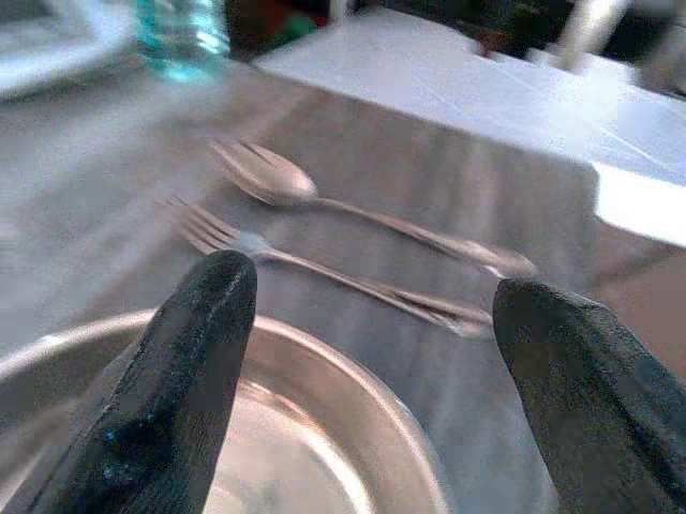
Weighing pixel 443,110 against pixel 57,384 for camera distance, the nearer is pixel 57,384.
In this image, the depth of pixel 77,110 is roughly 32.2 centimeters.
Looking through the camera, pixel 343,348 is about 18.9 centimeters away.
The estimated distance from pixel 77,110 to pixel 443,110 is 29.2 centimeters.
